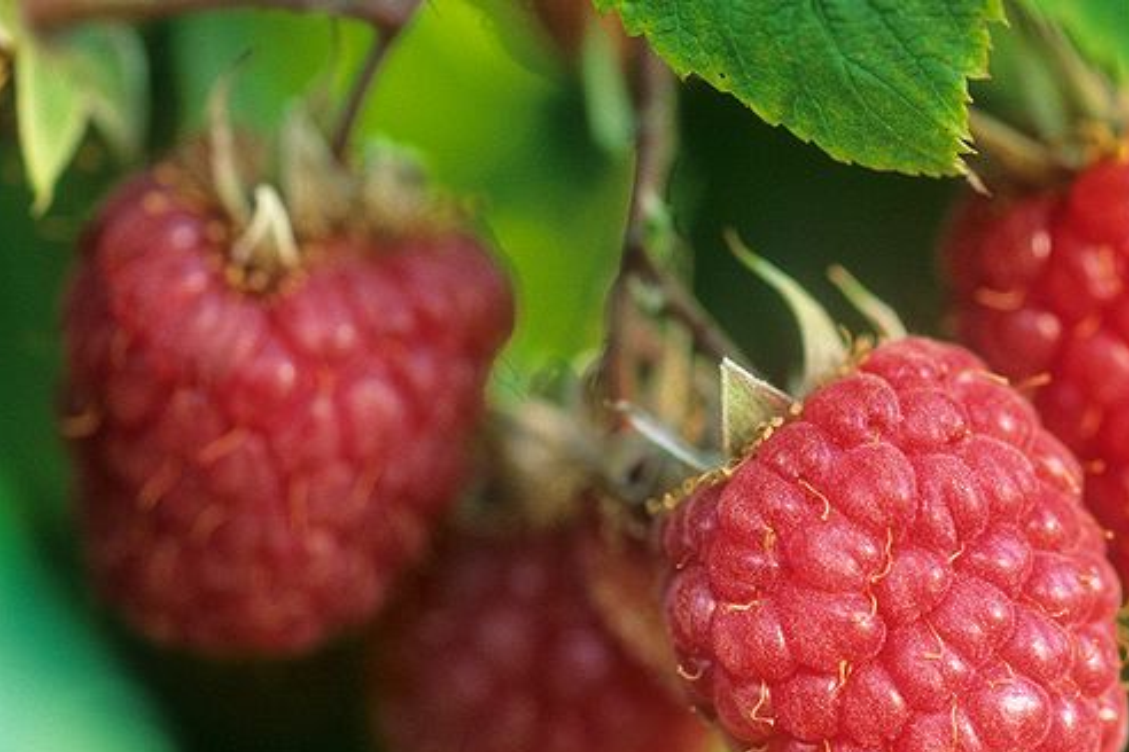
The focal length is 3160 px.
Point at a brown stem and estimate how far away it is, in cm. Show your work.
Position in the image: (641, 251)
Opposite edges: (632, 397), (655, 53)
Size in pixels = sqrt((655 - 632)^2 + (397 - 53)^2) = 345 px
Real size: about 1.6 cm
Depth = focal length * real size / size in pixels = 3160 * 1.6 / 345 = 14.7 cm
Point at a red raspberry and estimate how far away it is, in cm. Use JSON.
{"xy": [909, 617], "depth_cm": 12.7}
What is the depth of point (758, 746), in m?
0.129
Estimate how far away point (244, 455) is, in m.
0.148
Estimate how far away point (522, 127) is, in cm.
18.0
